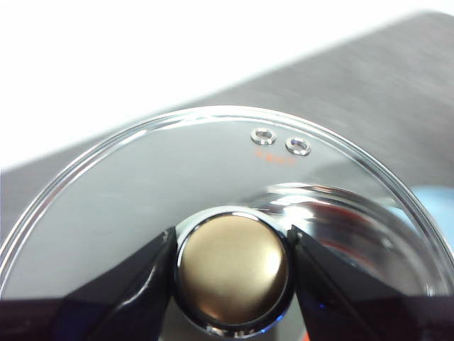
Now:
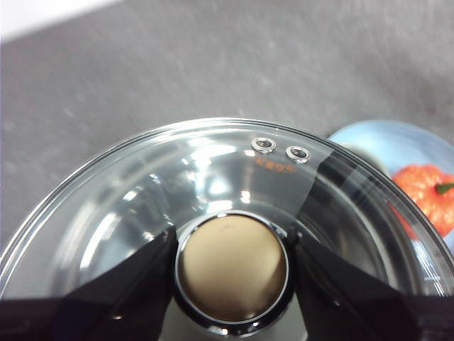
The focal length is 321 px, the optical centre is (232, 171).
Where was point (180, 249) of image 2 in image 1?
moved
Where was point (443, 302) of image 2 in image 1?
on the gripper
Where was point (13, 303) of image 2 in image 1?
on the gripper
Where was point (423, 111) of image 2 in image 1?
out of view
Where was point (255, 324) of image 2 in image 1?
moved
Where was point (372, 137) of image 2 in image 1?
[439, 203]
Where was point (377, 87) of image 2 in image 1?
[443, 161]
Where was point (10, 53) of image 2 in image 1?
hidden
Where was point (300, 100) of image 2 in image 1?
hidden
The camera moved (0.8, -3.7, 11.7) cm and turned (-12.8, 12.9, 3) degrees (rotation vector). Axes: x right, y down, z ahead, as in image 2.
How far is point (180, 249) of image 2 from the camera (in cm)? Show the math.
Same point in image 1: it moved, so can't triangulate
Estimated depth ≈ 11.2 cm
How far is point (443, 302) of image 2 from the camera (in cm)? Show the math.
Same point in image 1: it moves with the camera, so can't triangulate
Estimated depth ≈ 5.6 cm
